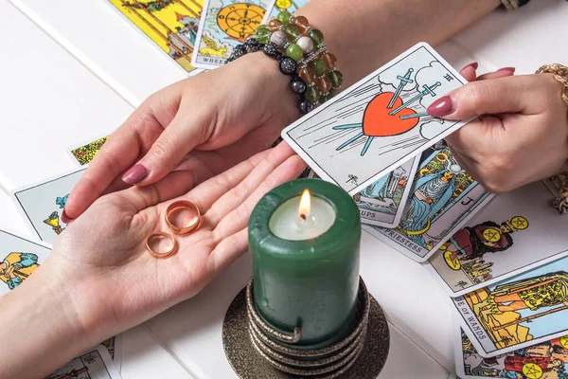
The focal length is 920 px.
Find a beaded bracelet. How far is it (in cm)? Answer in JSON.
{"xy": [304, 53], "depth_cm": 64.6}
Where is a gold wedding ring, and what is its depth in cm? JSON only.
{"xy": [182, 211], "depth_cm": 59.7}
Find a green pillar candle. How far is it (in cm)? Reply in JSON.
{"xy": [306, 261], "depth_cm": 45.8}
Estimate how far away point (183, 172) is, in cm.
62.6
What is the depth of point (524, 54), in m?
0.718
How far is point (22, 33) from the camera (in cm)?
74.9
